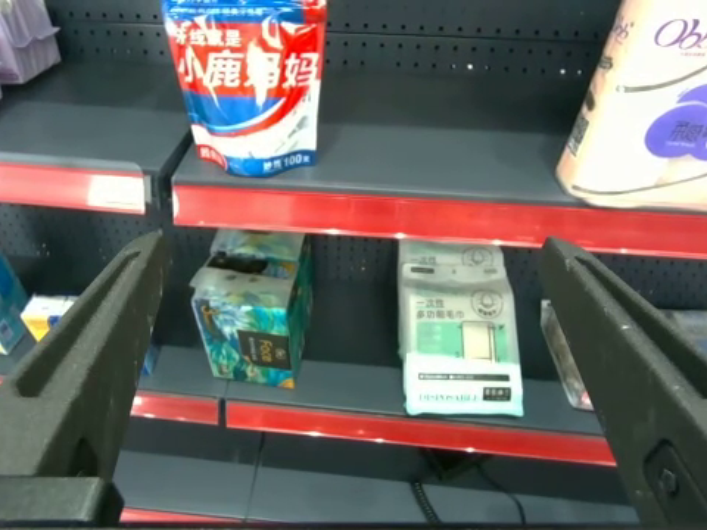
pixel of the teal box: (251, 308)
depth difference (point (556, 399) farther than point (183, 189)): 302 millimetres
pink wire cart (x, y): can't see any pink wire cart
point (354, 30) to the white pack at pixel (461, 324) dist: 440 millimetres
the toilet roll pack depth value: 396 millimetres
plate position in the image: no plate in this image
